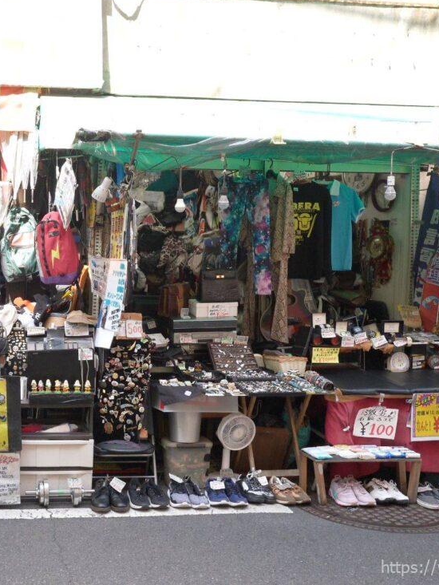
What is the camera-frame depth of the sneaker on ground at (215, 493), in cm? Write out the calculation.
Edges: (213, 477), (219, 507)
Real size across the view: about 25.5 cm
Apparent size = sqrt((219 - 213)^2 + (507 - 477)^2) = 31 px
Focal length: about 710 px
Distance from the camera = focal length * real size / apparent size = 710 * 25.5 / 31 = 584.0 cm
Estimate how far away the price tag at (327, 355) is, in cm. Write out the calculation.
Edges: (310, 355), (339, 355)
Real size across the view: about 27.7 cm
Apparent size = 339 - 310 = 29 px
Distance from the camera = focal length * real size / apparent size = 710 * 27.7 / 29 = 678.2 cm
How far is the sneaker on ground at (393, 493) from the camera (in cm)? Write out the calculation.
Edges: (378, 480), (408, 503)
Real size across the view: about 32.6 cm
Apparent size = sqrt((408 - 378)^2 + (503 - 480)^2) = 38 px
Distance from the camera = focal length * real size / apparent size = 710 * 32.6 / 38 = 609.1 cm
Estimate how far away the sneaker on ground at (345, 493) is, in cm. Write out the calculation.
Edges: (335, 477), (349, 507)
Real size across the view: about 28.2 cm
Apparent size = sqrt((349 - 335)^2 + (507 - 477)^2) = 33 px
Distance from the camera = focal length * real size / apparent size = 710 * 28.2 / 33 = 606.7 cm
